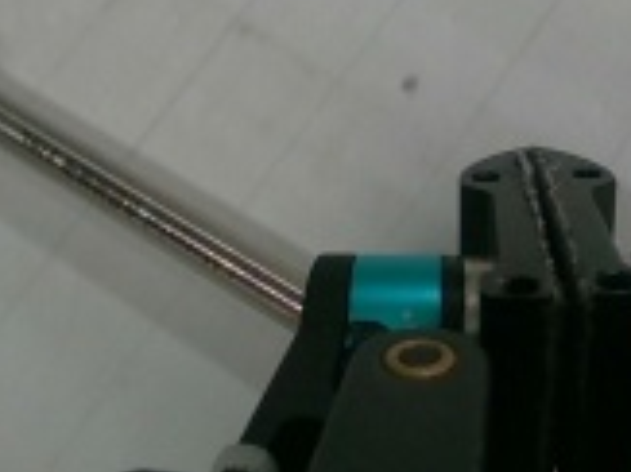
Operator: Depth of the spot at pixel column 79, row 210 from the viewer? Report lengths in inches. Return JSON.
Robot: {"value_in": 5.0}
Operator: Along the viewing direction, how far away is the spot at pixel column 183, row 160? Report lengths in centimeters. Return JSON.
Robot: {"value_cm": 12.5}
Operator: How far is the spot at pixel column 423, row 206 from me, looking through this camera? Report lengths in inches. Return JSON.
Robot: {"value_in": 4.5}
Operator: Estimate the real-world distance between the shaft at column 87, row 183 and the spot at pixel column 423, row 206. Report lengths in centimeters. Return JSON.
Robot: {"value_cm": 4.9}
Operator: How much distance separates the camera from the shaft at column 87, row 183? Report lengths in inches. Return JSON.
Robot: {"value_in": 5.0}
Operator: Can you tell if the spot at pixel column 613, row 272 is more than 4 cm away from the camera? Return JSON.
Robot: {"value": true}
